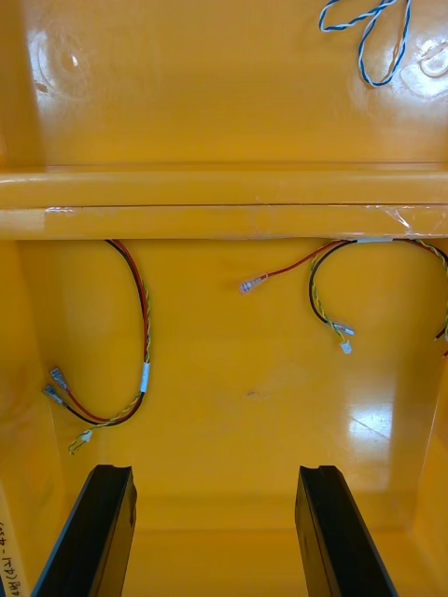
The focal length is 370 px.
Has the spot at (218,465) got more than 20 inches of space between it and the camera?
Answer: no
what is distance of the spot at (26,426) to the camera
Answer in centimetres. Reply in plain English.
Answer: The spot at (26,426) sits 25.0 centimetres from the camera.
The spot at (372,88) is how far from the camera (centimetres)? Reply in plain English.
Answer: Seen from the camera, the spot at (372,88) lies at a depth of 21.2 centimetres.
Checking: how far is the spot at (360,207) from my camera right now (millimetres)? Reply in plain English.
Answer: Along the camera's viewing axis, the spot at (360,207) is 172 millimetres out.
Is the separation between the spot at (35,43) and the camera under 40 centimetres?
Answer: yes
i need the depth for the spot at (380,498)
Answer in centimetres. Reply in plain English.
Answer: The camera sees the spot at (380,498) at a depth of 31.5 centimetres.
